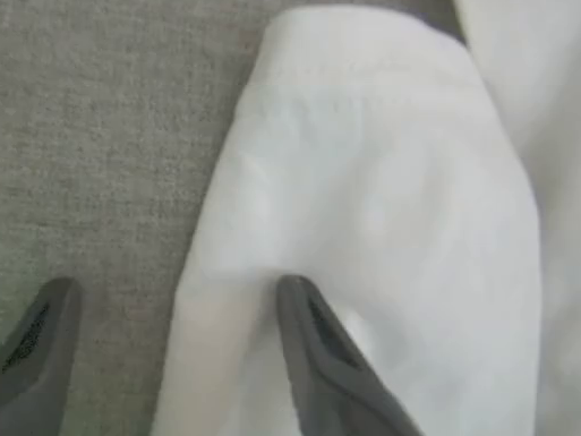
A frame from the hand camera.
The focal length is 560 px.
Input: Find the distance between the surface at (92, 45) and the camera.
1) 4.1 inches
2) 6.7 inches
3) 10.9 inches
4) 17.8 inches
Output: 1
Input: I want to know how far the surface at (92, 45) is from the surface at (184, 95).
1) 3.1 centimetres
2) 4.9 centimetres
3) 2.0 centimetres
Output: 3
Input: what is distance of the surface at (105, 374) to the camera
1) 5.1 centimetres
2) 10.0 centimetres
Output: 2
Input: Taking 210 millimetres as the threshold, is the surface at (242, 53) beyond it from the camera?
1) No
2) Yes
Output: 1
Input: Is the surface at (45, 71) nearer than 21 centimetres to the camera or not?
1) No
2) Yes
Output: 2
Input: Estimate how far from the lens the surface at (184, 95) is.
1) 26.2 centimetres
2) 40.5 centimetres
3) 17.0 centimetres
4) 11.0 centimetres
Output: 4
